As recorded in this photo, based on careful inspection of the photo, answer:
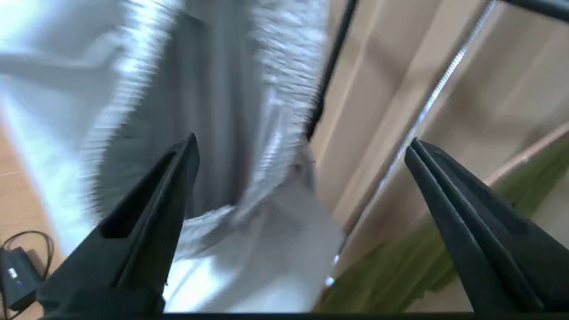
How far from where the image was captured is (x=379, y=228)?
0.82 metres

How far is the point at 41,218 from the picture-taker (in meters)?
1.17
